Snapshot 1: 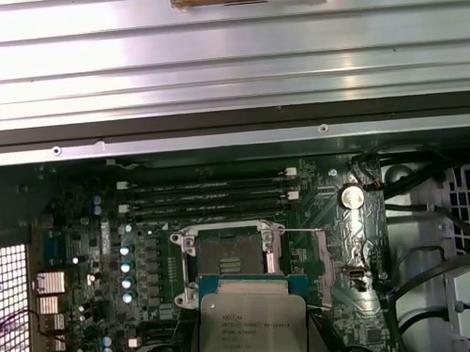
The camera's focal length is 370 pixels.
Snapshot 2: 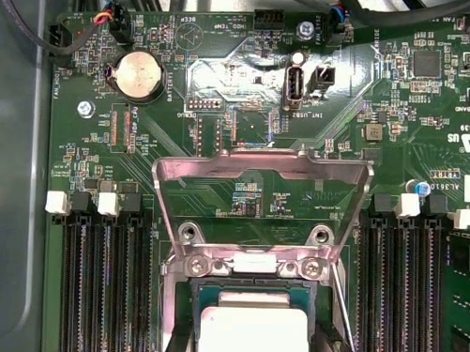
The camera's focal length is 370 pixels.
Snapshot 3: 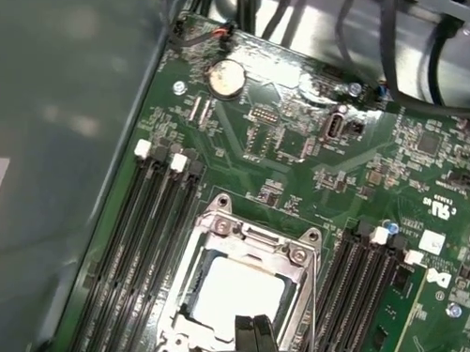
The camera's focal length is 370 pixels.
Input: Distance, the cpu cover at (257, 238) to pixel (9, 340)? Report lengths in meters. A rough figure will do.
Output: About 0.13 m
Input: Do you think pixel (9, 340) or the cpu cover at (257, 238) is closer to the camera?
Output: Pixel (9, 340)
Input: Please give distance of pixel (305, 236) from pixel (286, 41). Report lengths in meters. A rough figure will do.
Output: About 0.12 m
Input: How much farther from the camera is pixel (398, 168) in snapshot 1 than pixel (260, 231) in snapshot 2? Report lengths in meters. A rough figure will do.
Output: 0.20 m
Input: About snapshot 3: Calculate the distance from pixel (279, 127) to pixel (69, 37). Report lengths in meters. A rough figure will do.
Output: About 0.12 m
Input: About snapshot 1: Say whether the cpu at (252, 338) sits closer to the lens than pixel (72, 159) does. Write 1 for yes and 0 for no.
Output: 1
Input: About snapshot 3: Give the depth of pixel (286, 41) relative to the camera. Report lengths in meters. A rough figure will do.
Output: About 0.23 m
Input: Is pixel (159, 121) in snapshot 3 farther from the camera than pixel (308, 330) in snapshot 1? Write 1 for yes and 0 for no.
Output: 1
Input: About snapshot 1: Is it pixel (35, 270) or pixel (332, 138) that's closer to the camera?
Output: Pixel (332, 138)
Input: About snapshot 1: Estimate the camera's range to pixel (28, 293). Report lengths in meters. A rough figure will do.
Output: About 0.30 m
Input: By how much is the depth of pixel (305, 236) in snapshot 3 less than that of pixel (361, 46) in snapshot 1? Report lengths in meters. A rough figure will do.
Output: 0.15 m
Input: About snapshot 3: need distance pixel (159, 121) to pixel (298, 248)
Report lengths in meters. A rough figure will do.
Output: About 0.11 m
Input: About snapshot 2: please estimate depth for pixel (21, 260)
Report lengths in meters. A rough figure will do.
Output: About 0.15 m
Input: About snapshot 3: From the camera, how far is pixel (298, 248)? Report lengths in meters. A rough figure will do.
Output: About 0.21 m
